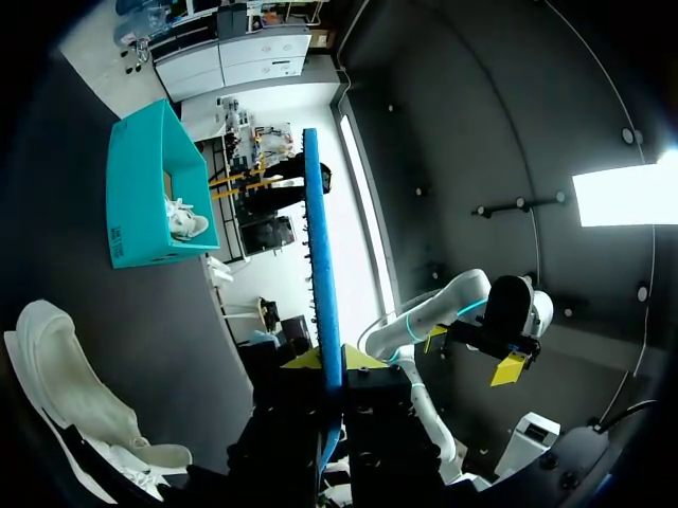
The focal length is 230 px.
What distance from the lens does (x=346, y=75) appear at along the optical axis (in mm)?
2666

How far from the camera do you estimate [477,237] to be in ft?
7.543

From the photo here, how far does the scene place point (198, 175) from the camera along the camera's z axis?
1.904ft

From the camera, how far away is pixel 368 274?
11.734ft

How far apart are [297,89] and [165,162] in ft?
10.105

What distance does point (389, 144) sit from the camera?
10.161 ft

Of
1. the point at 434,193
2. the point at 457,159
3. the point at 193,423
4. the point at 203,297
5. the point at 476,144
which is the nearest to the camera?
the point at 193,423

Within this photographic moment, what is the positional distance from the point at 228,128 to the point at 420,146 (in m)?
2.717

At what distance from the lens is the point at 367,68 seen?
256.6 cm

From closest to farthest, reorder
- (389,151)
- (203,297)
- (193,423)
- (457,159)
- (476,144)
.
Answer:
(193,423) → (203,297) → (476,144) → (457,159) → (389,151)

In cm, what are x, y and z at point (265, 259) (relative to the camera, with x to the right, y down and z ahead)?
(-98.7, 0.7, 300.0)

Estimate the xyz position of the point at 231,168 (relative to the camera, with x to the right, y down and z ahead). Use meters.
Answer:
(-1.337, -1.153, 2.460)

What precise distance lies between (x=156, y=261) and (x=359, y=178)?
2.994m

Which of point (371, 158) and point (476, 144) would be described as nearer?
point (476, 144)

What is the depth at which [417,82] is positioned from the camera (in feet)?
7.241

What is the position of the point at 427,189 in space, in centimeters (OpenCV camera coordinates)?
(131.3, -100.4, 294.2)

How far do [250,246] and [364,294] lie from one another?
1.926 metres

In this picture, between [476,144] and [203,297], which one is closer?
[203,297]

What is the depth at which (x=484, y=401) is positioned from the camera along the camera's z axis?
240.4 centimetres

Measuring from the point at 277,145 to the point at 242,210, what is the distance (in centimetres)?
127.5

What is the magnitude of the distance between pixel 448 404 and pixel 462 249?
3.181 m

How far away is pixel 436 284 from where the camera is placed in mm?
3271

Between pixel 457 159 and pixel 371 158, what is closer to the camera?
pixel 457 159
